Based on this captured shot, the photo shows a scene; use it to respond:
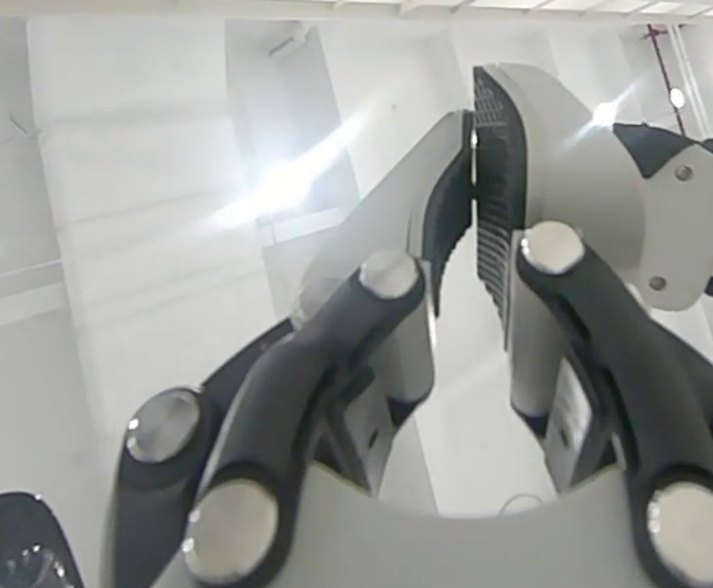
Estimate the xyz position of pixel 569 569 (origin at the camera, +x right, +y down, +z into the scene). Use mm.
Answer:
(21, 25, 66)

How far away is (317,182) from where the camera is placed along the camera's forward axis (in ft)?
18.806

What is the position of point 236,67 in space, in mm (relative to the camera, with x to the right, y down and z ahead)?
(-1050, -1980, 5275)

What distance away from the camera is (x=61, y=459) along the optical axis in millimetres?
4507

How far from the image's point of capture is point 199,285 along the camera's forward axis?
5029 millimetres

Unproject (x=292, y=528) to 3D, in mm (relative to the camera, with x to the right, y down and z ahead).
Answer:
(-5, 21, 73)

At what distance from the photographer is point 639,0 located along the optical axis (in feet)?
20.172

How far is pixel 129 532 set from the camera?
7.9 cm

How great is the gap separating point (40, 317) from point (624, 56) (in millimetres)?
6507

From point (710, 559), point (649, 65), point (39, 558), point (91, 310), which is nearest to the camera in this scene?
point (710, 559)

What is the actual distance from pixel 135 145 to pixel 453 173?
4.926 metres

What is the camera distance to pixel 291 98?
5512 mm

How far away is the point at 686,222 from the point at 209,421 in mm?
156

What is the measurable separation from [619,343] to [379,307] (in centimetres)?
3.2

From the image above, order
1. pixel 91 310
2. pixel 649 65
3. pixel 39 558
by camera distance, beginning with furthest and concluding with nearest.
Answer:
pixel 649 65 > pixel 91 310 > pixel 39 558

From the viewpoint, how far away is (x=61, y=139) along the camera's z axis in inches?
173.70

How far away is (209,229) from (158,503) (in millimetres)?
5055

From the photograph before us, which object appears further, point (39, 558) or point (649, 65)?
point (649, 65)

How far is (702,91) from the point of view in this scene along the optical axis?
6.467 meters

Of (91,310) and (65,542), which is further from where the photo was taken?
(91,310)

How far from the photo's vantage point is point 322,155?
18.784ft

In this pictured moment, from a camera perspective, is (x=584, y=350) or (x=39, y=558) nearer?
(x=584, y=350)

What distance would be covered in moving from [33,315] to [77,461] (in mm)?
915
